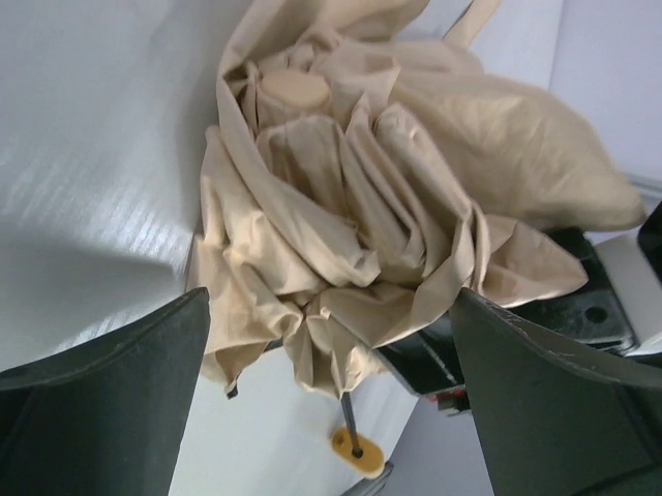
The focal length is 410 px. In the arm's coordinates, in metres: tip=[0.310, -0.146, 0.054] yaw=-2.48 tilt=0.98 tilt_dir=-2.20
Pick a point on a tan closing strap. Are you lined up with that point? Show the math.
Tan closing strap: pixel (465, 30)
Spot straight below the gripper: (307, 288)
Error right in the picture: about 0.209 m
Error up in the picture: about 0.060 m
Picture right, in the arm's axes = (cos(yaw), sin(yaw)) = (cos(-2.48), sin(-2.48)) = (-0.789, -0.614)
Picture up, in the arm's axes = (-sin(yaw), cos(yaw)) = (0.614, -0.789)
Move = error right * picture right + error up * picture up = 0.209 * (-0.789, -0.614) + 0.060 * (0.614, -0.789) = (-0.128, -0.176) m
New position = tip + move = (0.310, -0.146) + (-0.128, -0.176) = (0.182, -0.322) m
Distance to move = sqrt((-0.128)^2 + (-0.176)^2) = 0.218 m
Lined up (within 0.02 m)? 0.218 >= 0.02, so no
